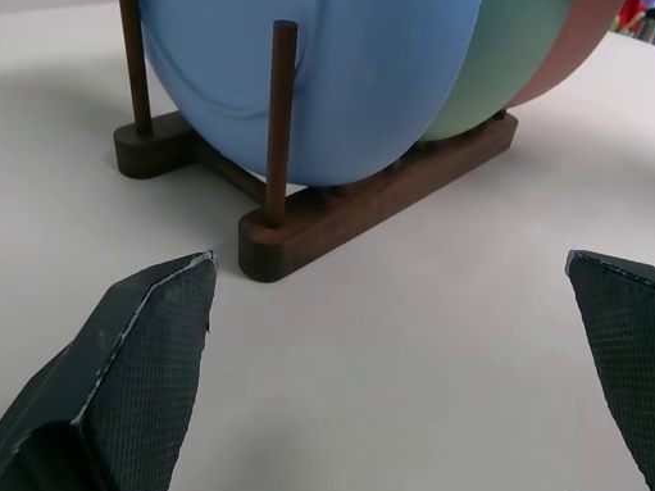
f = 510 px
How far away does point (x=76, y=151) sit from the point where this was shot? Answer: 25.4 cm
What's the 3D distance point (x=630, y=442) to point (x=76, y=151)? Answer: 25.8 cm
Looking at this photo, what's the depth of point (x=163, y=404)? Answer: 7.7 cm
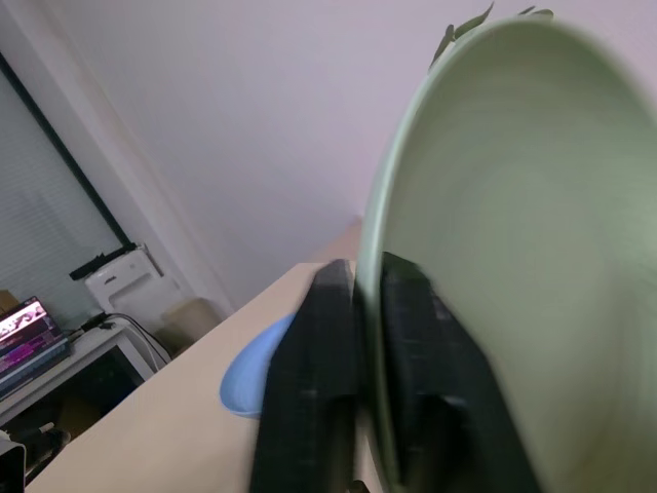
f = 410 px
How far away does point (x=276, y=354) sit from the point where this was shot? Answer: 6.5 cm
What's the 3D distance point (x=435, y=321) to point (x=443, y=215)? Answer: 6.0 cm
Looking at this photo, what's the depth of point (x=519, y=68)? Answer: 12.8 cm
